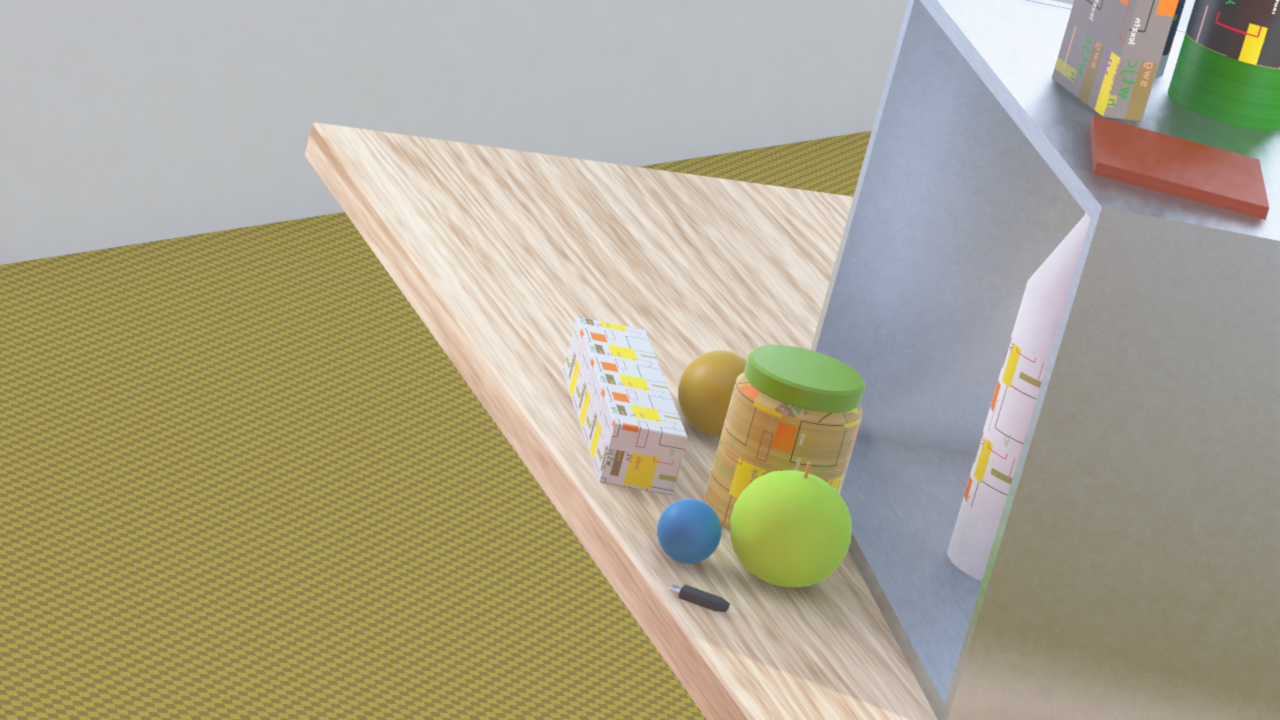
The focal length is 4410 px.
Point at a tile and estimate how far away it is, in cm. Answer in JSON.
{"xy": [1178, 167], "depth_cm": 254.5}
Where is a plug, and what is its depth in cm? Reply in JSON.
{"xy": [700, 598], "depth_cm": 264.4}
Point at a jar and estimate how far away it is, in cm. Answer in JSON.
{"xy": [786, 422], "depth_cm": 273.7}
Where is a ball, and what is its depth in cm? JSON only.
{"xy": [689, 531], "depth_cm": 268.2}
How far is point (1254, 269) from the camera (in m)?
2.484
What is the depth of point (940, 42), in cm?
287.3
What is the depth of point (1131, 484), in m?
2.521
